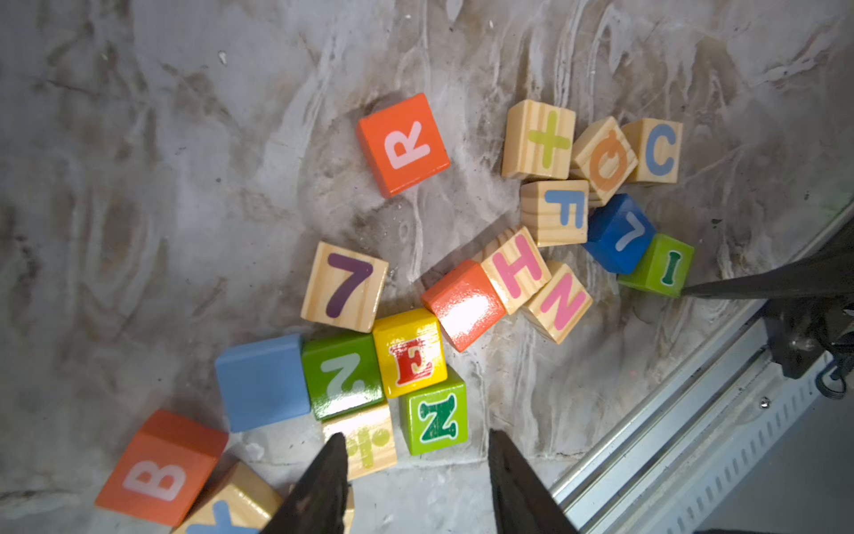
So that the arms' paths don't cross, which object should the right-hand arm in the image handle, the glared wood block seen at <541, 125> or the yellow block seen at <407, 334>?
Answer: the glared wood block
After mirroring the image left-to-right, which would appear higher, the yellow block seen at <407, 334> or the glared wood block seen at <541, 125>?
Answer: the glared wood block
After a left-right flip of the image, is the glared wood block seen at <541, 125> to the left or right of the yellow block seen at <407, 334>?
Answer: left
